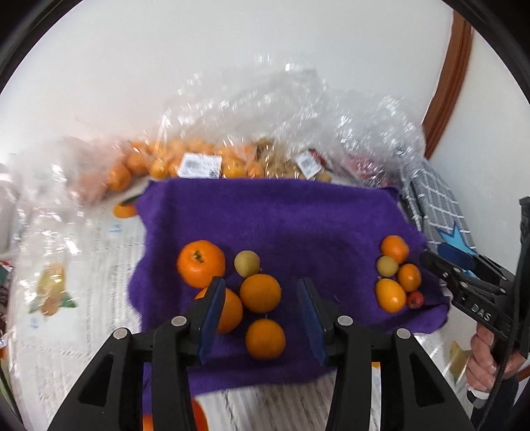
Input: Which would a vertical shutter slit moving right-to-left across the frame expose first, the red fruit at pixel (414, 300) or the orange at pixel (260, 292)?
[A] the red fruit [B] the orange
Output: [A]
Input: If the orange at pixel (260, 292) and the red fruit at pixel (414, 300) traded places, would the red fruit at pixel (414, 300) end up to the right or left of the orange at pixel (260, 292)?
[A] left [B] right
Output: [A]
